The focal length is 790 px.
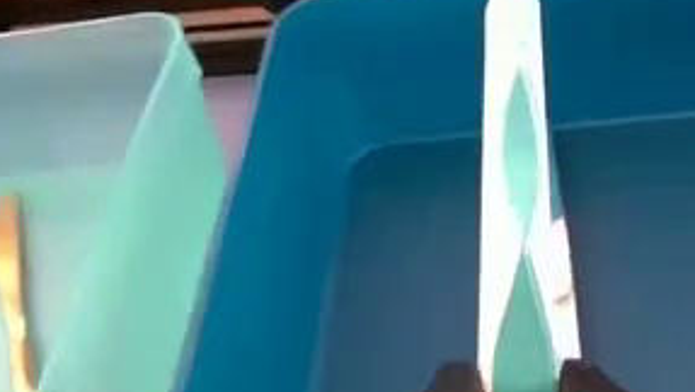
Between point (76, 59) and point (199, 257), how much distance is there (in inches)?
3.53

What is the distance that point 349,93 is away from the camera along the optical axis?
30.4 centimetres

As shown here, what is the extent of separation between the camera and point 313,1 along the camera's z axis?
281mm

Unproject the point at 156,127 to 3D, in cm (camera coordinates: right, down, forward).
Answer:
(-6.0, -2.1, 26.5)

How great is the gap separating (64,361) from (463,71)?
0.17 m

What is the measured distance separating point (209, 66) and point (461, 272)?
167 millimetres

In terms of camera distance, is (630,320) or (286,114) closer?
(630,320)

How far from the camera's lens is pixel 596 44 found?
11.01 inches

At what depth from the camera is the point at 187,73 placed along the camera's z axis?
28.9cm

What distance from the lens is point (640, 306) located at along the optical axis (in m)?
0.24

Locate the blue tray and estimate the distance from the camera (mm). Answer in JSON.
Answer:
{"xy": [679, 211], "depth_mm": 263}

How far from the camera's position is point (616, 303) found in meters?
0.24

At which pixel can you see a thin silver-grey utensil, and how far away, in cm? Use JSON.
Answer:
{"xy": [514, 139], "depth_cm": 10.0}

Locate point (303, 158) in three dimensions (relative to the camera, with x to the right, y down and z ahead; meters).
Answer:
(-0.014, -0.012, 0.274)

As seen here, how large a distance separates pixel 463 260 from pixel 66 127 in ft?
0.57

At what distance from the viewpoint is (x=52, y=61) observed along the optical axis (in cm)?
31.5

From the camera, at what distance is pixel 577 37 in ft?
0.92

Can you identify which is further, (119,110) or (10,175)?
(10,175)

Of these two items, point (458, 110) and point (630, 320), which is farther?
point (458, 110)
